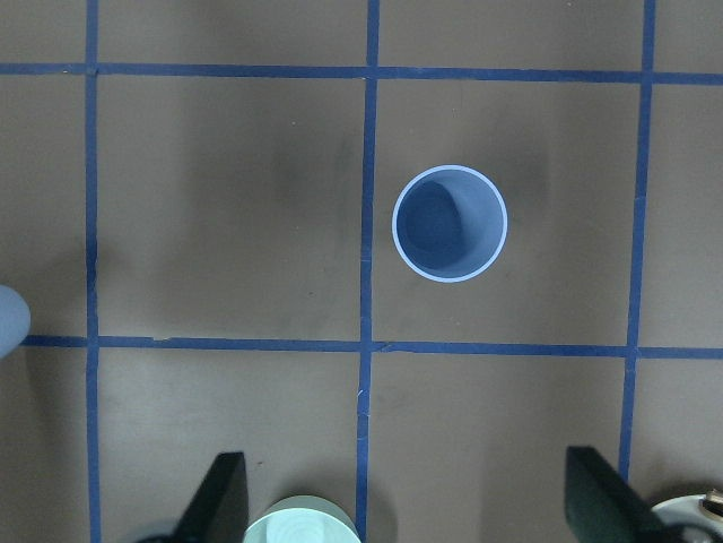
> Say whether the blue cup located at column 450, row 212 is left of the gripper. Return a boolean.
False
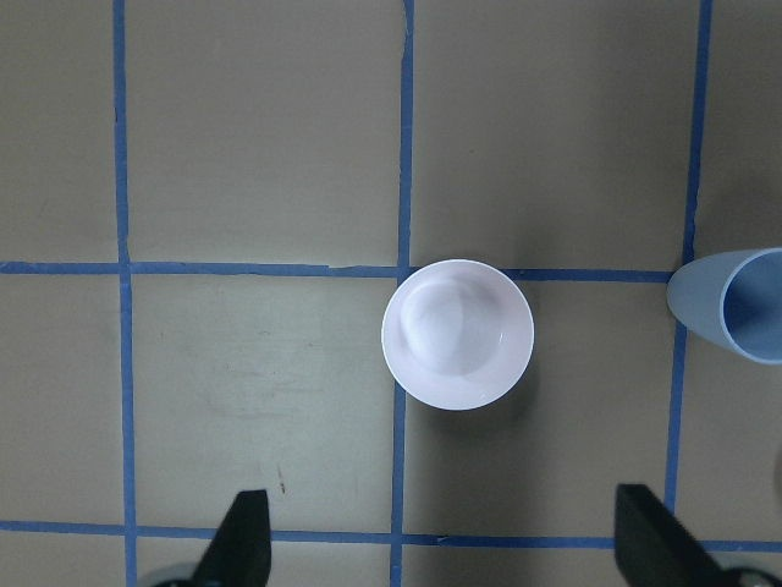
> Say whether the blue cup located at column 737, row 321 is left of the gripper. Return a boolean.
False
